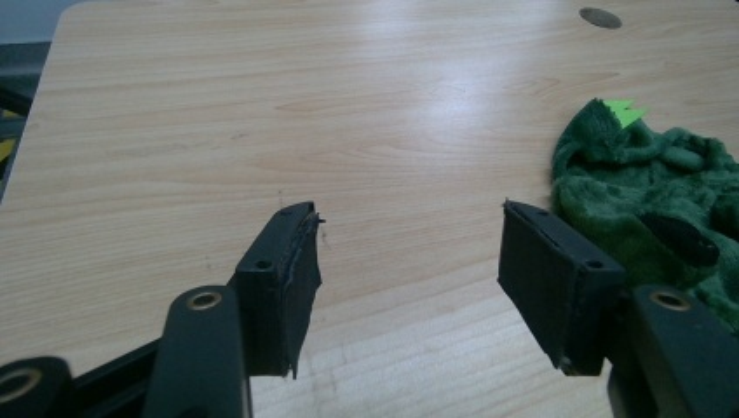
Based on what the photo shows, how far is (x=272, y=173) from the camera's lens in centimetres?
24.8

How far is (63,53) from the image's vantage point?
0.995 ft

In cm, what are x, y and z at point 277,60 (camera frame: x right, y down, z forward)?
(-7.9, -12.9, 32.5)

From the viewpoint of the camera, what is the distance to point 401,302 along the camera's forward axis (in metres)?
0.202

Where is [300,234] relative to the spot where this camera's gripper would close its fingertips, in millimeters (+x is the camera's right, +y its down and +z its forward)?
(-26, -2, -25)

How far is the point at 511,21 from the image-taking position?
1.344 feet

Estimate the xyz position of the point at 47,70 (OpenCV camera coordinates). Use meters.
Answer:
(-0.247, -0.107, 0.288)

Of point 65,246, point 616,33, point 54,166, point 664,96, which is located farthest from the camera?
point 616,33

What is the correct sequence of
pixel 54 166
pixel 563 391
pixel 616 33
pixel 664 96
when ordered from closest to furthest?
pixel 563 391 → pixel 54 166 → pixel 664 96 → pixel 616 33

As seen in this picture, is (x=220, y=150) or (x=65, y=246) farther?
(x=220, y=150)

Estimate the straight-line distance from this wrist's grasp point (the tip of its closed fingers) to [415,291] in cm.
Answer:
10.1

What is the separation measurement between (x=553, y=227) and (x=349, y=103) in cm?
23.6

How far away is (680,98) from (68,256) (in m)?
0.491

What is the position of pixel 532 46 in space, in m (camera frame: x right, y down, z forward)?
(0.165, -0.165, 0.381)

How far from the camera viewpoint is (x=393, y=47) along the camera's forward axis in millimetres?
354

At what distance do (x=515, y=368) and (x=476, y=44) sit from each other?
0.308 metres

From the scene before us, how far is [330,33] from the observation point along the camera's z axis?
1.176 feet

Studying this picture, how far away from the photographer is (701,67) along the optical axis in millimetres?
389

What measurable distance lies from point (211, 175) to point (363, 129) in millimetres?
110

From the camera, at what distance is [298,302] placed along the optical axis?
0.082m

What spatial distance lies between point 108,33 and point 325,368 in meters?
0.340

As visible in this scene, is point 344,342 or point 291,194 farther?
point 291,194

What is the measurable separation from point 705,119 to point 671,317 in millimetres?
382

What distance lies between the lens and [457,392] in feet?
0.581

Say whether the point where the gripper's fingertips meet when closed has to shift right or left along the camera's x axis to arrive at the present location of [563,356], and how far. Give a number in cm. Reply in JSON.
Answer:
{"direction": "right", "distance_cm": 2.9}

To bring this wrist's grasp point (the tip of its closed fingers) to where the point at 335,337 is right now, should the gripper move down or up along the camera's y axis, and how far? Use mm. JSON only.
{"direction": "down", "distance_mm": 56}
